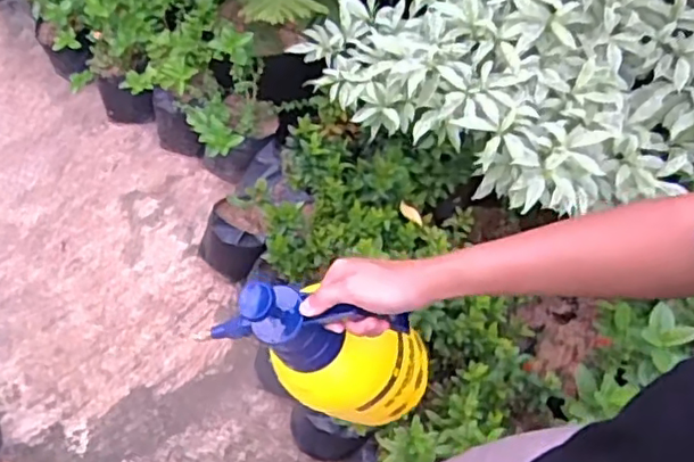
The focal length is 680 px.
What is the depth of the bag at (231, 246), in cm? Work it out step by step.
Opposite edges: (208, 215), (259, 258)
Actual span ≈ 13.7 cm
Apparent span = sqrt((259 - 208)^2 + (258 - 215)^2) = 67 px
Depth = focal length * actual span / apparent span = 680 * 13.7 / 67 = 139.0 cm
